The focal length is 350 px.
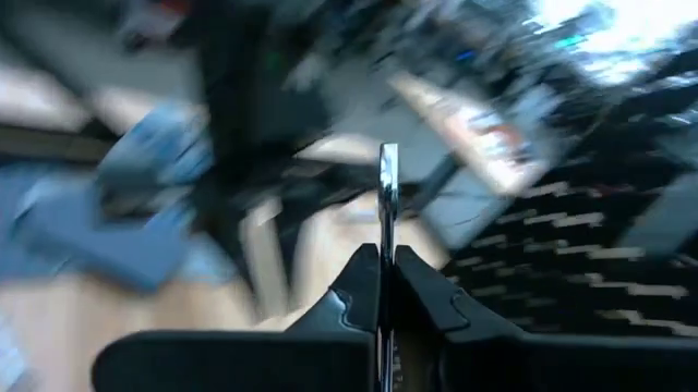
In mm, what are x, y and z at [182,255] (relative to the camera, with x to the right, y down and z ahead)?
(-189, 65, 394)

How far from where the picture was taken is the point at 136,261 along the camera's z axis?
361mm

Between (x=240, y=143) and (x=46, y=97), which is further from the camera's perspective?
(x=46, y=97)

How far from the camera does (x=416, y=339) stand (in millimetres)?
72

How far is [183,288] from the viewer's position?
38.6cm

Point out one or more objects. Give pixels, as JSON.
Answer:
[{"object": "wrench", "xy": [387, 207]}]

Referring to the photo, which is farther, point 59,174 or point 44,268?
point 59,174

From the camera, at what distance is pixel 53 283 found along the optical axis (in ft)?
1.069

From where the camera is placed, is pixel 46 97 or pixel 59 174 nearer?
pixel 59 174

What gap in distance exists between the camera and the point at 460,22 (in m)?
3.241

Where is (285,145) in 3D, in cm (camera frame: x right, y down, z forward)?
(-4.6, -3.7, 24.7)

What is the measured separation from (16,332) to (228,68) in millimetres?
286

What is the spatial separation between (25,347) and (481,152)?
4.085 ft

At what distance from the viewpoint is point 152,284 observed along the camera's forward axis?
0.356 m

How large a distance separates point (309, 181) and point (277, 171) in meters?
0.030

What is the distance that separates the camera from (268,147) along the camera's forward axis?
0.798 feet

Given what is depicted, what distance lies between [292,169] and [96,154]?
1.040ft

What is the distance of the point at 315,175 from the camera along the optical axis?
0.284 metres
